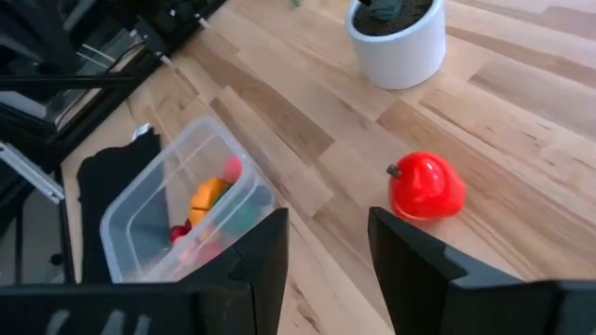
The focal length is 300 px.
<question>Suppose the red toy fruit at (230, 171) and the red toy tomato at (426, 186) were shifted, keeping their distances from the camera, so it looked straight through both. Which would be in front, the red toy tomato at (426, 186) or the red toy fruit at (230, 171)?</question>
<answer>the red toy tomato</answer>
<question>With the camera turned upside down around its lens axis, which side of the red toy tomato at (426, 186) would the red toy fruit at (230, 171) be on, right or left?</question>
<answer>right</answer>
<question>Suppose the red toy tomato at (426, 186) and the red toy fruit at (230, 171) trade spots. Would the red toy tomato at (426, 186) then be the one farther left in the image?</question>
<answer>yes</answer>
